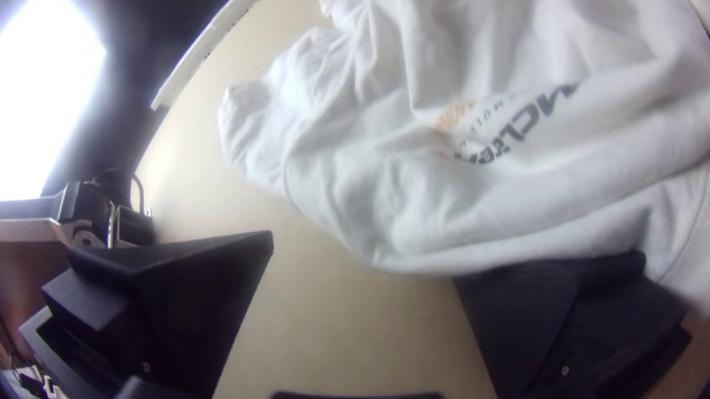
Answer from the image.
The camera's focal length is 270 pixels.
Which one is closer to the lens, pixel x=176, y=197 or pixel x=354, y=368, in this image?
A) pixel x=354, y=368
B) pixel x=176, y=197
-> A
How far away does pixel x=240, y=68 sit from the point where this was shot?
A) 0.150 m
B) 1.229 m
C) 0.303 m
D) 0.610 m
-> C
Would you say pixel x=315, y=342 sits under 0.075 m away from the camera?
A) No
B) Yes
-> A
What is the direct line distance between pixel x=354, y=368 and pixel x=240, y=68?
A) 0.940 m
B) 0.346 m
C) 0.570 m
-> B
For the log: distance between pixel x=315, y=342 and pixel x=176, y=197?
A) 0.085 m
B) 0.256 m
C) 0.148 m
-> B
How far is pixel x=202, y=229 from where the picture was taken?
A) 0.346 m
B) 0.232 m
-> B
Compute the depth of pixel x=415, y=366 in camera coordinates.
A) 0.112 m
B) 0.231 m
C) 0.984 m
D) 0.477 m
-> A
